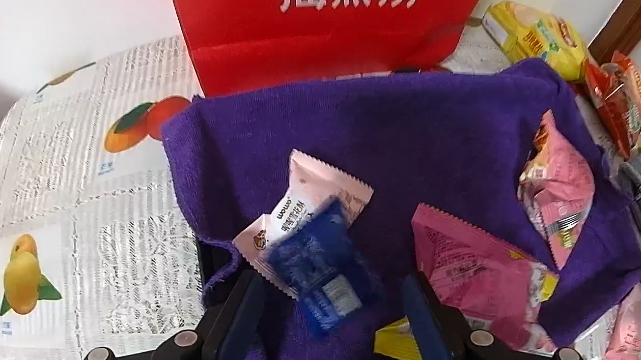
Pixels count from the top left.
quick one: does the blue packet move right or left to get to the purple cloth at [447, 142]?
right
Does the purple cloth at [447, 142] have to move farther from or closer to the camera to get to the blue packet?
closer
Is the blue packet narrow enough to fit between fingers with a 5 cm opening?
yes
